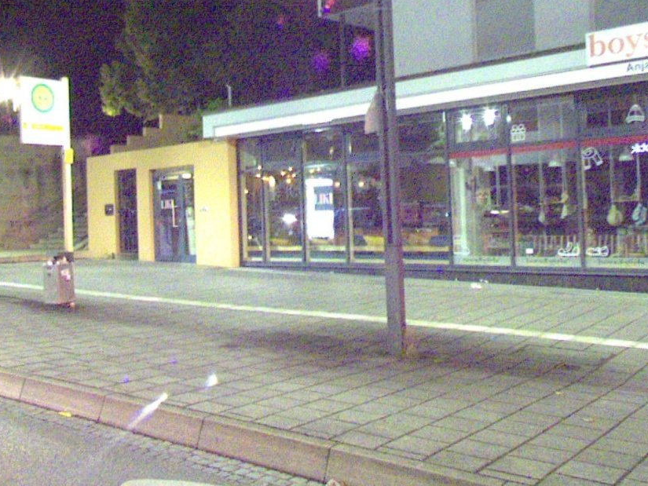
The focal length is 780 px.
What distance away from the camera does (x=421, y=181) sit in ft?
66.5

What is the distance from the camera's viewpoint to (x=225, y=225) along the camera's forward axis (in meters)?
16.8

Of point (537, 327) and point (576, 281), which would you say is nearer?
point (537, 327)

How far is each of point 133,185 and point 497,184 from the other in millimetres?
10417

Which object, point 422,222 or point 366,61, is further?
point 366,61

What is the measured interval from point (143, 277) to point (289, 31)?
13.5m

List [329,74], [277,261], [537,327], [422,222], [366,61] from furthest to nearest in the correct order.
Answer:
[366,61]
[329,74]
[422,222]
[277,261]
[537,327]

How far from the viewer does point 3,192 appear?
22.6 meters

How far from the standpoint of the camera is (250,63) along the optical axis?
24.7 meters

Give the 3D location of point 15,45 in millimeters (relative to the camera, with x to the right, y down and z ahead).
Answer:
(-23734, -14775, 57157)

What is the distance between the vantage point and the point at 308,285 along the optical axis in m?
13.3

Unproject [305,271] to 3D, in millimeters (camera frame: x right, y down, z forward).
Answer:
(-405, 542, 15746)

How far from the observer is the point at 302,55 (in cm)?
2538

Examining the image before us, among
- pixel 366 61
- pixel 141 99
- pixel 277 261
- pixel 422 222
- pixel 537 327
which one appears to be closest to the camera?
pixel 537 327

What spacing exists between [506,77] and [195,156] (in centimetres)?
765

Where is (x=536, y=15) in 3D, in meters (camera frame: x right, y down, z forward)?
(4.22, -4.46, 16.18)

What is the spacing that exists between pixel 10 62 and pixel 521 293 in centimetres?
5456

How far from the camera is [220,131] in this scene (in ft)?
53.5

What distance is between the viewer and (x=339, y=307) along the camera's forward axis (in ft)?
34.7

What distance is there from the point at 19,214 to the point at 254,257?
9.90m

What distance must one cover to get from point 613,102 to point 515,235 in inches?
94.6

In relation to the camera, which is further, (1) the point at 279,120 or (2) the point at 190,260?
(2) the point at 190,260

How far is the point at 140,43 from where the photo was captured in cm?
3142
